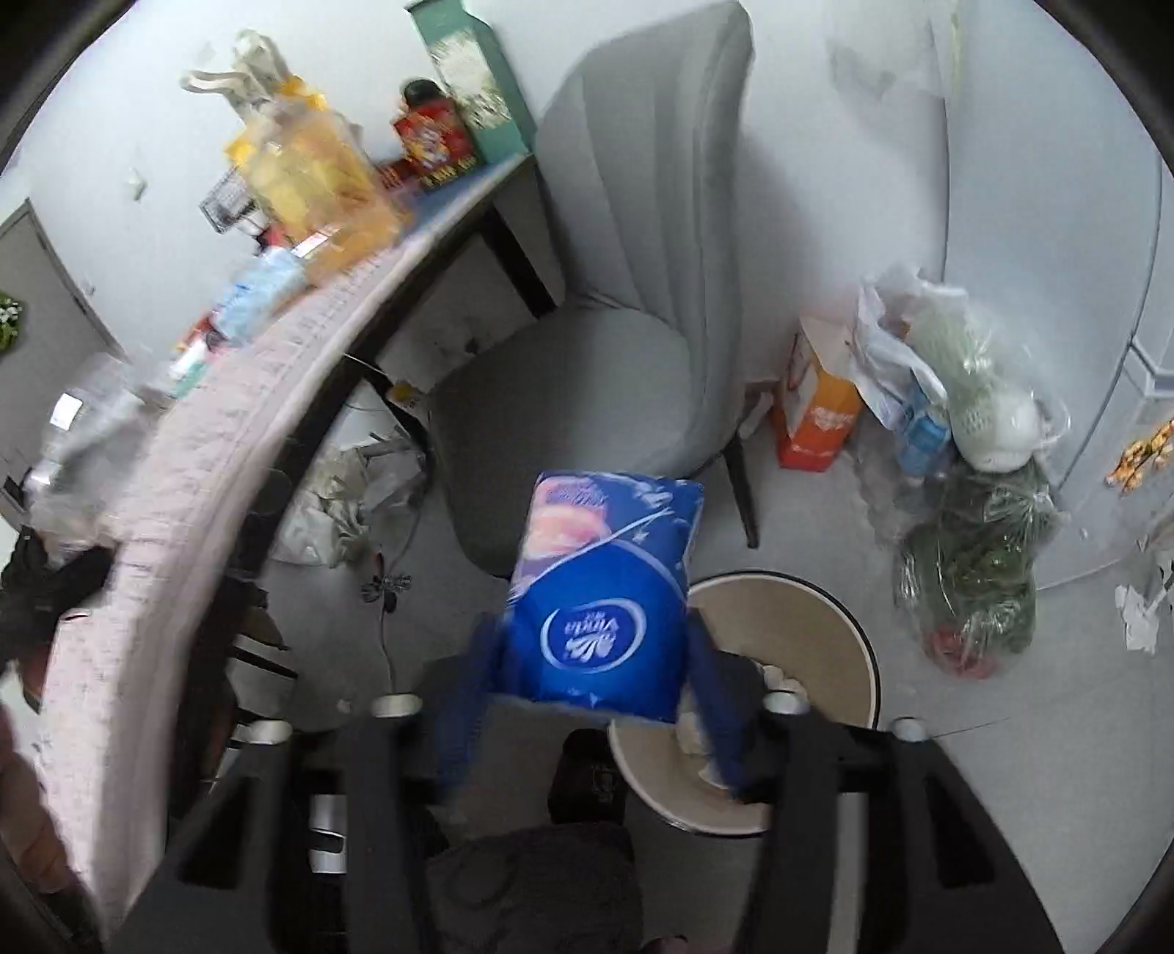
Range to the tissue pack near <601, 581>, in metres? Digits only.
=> 0.117
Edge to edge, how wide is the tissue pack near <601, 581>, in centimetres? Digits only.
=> 4.8
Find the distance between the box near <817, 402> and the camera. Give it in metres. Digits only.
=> 0.744
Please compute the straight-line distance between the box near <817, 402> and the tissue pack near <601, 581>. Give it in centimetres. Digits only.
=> 78.3
